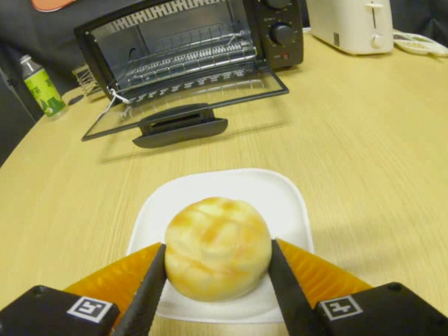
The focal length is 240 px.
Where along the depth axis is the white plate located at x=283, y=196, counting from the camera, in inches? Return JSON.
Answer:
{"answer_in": 7.2}
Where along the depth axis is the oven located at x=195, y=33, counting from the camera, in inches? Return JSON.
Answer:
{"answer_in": 18.0}
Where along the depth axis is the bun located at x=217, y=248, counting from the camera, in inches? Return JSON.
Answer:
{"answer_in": 4.6}
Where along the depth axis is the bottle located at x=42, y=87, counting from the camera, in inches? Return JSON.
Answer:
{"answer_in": 16.4}
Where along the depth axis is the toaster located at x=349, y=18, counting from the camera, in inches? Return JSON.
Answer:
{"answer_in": 11.5}
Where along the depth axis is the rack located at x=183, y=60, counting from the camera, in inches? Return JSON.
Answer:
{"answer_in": 16.1}
